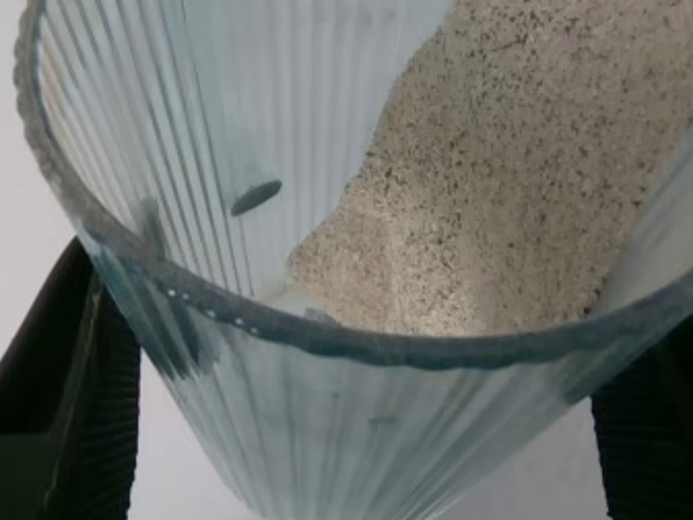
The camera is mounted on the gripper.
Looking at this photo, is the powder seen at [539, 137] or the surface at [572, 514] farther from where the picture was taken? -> The surface at [572, 514].
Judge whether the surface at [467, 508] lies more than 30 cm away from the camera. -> Yes.
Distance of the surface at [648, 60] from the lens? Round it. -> Roughly 10 cm.
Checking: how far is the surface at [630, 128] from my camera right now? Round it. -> Roughly 11 cm.
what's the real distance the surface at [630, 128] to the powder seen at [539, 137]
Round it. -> Roughly 2 cm.
